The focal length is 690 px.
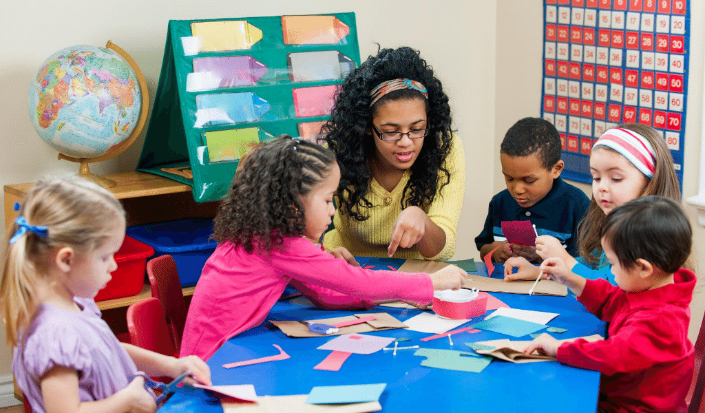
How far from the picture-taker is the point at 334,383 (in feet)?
4.37

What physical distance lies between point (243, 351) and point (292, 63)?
1604mm

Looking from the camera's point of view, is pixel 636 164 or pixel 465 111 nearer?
pixel 636 164

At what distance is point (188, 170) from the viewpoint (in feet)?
9.06

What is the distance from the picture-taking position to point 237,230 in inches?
65.2

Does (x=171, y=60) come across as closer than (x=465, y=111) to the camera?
Yes

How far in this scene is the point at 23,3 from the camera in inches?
106

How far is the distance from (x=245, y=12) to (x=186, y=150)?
723 millimetres

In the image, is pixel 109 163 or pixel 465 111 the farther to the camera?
pixel 465 111

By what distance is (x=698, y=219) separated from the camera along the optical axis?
267cm

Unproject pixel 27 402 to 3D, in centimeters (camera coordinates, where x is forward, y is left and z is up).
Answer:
(160, 76, -46)

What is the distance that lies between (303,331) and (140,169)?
61.9 inches

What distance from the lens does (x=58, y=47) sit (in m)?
2.77

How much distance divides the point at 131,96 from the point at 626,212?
1.77 meters

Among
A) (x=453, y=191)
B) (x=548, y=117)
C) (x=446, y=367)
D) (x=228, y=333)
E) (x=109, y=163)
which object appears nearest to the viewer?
(x=446, y=367)

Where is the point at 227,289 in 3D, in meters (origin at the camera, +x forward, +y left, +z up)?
(1.66, 0.30, -0.20)

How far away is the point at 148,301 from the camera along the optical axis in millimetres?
1694

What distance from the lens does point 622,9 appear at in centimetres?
296

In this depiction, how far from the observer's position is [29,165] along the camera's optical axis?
2781mm

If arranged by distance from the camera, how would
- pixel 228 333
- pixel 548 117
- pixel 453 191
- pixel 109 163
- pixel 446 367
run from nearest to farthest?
pixel 446 367, pixel 228 333, pixel 453 191, pixel 109 163, pixel 548 117

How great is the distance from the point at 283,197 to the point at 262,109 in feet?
3.82

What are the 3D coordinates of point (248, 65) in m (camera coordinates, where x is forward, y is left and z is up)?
(2.74, 0.41, 0.56)

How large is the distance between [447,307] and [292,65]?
150 centimetres
